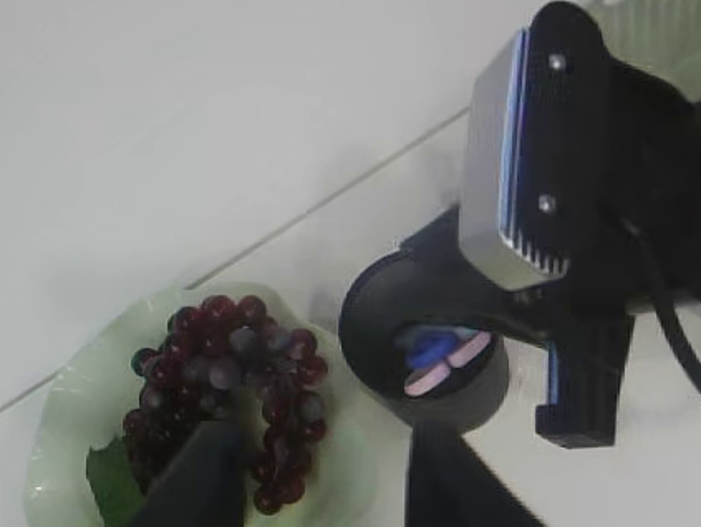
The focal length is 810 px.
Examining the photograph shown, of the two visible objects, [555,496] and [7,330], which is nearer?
[555,496]

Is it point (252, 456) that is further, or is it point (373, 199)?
point (373, 199)

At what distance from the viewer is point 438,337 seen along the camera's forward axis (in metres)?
0.408

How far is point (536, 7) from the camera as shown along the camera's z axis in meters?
0.595

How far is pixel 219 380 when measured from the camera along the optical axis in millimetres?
450

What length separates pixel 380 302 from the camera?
17.14 inches

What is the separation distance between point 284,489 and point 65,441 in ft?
0.467

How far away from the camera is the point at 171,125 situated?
636mm

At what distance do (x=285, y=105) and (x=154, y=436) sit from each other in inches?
10.67

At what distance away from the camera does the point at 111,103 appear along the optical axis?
660mm

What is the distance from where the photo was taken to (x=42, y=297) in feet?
1.988

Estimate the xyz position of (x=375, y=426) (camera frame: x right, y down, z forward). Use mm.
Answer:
(15, 102, 510)

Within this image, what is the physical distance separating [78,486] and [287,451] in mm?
135

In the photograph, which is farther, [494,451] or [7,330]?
[7,330]

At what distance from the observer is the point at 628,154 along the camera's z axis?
25.5cm

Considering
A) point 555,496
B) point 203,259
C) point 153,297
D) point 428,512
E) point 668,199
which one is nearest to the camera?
point 428,512

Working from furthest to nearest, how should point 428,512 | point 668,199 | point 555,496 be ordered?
point 555,496
point 668,199
point 428,512

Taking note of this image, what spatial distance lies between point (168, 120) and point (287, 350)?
26.1cm

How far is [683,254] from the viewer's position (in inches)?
10.07

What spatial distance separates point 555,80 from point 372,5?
0.416 metres

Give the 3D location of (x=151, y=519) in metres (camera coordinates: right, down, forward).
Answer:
(-0.022, 0.028, 0.088)

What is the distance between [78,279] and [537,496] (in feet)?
1.175

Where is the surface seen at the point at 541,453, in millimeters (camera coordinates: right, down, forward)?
(110, 110, 482)
